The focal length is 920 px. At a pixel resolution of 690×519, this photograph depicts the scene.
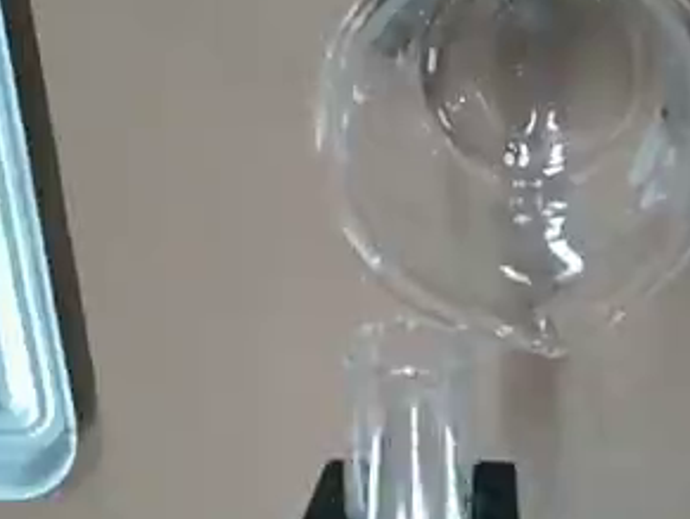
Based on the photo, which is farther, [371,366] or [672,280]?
[672,280]

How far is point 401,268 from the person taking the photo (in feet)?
0.60

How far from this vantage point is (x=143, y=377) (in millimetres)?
319

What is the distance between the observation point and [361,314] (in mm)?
294

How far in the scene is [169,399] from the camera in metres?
0.32

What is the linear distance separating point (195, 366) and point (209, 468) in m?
0.04

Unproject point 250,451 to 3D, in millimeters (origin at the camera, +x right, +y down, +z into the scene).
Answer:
(-31, 64, 319)

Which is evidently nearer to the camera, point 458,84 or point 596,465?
point 458,84

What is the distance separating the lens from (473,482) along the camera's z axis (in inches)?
5.57

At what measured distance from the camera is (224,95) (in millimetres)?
281

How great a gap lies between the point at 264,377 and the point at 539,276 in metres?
0.15

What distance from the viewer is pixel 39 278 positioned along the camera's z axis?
12.14 inches

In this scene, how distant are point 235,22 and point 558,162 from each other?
10.3 centimetres

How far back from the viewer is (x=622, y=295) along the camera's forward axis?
0.18m

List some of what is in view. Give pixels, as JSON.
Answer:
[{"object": "clear cylindrical beaker", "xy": [525, 143]}]

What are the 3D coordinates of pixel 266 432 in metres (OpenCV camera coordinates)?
(-0.025, 0.057, 0.316)

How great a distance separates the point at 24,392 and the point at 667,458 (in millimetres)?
212

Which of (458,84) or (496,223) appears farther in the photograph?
(458,84)
